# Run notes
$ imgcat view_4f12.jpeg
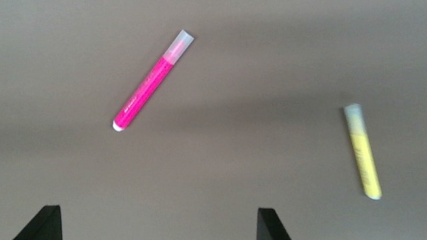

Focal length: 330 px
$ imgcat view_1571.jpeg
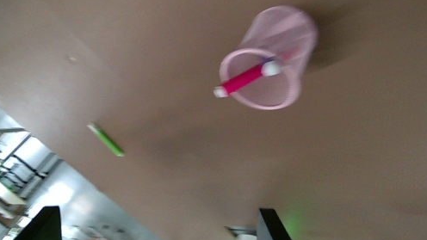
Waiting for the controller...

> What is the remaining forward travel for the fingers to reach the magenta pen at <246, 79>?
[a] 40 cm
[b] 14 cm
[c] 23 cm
[c] 23 cm
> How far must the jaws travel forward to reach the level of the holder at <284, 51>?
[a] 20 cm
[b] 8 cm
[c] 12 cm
[a] 20 cm
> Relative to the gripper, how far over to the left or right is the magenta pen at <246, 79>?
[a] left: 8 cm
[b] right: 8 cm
[b] right: 8 cm
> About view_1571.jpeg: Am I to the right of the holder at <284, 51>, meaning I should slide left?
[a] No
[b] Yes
[a] No
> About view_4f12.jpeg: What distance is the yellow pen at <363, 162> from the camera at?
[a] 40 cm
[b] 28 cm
[a] 40 cm
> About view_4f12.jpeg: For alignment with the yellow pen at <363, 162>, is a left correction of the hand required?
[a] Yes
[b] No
[b] No
